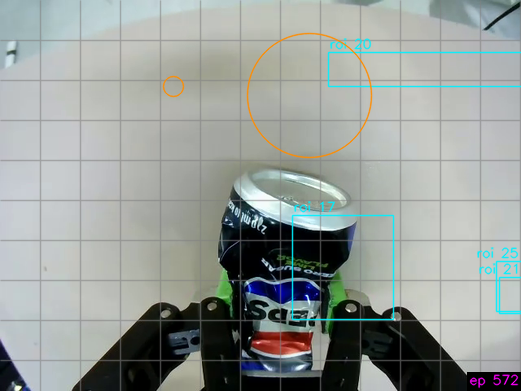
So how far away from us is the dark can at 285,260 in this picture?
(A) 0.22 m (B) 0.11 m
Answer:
(B)
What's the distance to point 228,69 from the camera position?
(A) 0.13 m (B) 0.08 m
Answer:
(A)
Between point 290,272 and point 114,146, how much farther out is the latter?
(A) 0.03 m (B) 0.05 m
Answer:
(A)
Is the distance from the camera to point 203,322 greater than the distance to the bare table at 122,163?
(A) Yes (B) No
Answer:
(B)
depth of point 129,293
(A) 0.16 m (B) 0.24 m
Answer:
(A)
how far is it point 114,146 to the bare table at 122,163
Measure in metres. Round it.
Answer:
0.01 m
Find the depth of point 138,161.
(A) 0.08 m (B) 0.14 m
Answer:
(B)
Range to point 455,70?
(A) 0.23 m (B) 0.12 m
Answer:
(B)
